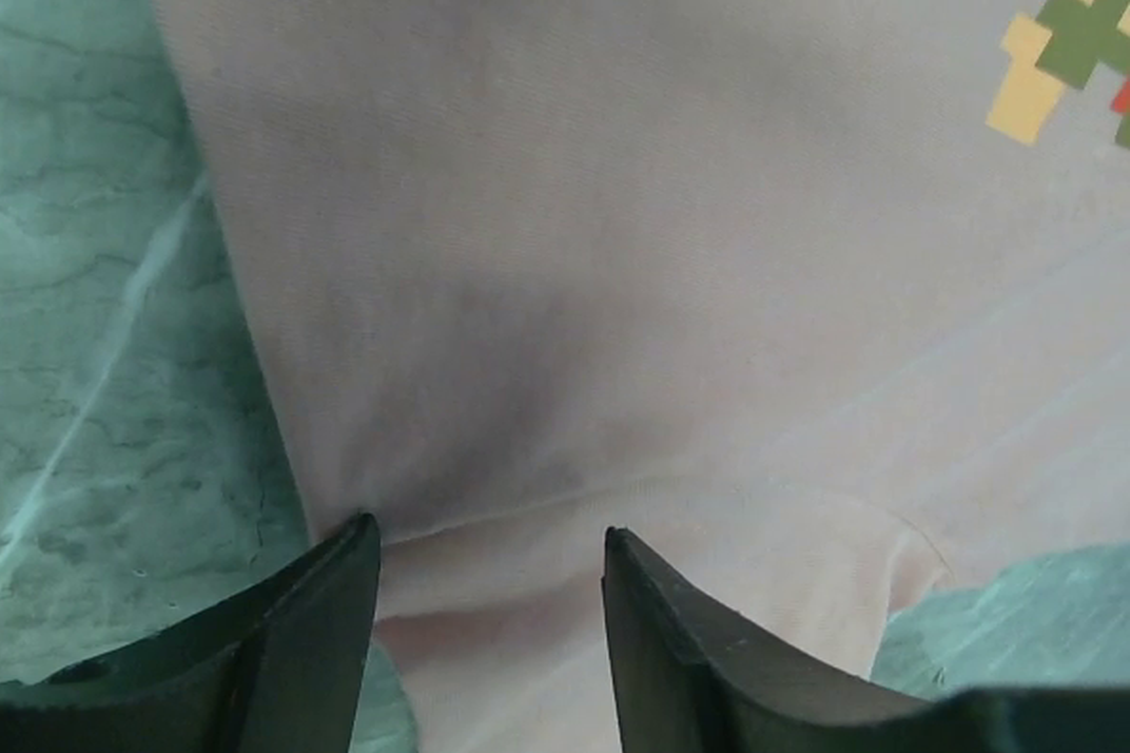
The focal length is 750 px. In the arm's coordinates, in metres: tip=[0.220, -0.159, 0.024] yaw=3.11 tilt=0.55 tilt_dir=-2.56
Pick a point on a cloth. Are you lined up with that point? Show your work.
Cloth: pixel (739, 276)
Going straight down, the gripper lands at: (457, 495)
Gap right in the picture ≈ 0.065 m
Gap up in the picture ≈ 0.041 m
Picture right, in the arm's axes = (cos(yaw), sin(yaw)) = (cos(3.11), sin(3.11)) = (-1.000, 0.032)
Picture up, in the arm's axes = (-sin(yaw), cos(yaw)) = (-0.032, -1.000)
Move = gap right * picture right + gap up * picture up = 0.065 * (-1.000, 0.032) + 0.041 * (-0.032, -1.000) = (-0.066, -0.039) m
New position = tip + move = (0.220, -0.159) + (-0.066, -0.039) = (0.154, -0.198) m
Length of the move = sqrt((-0.066)^2 + (-0.039)^2) = 0.077 m
Lined up (within 0.02 m)? 0.077 >= 0.02, so no
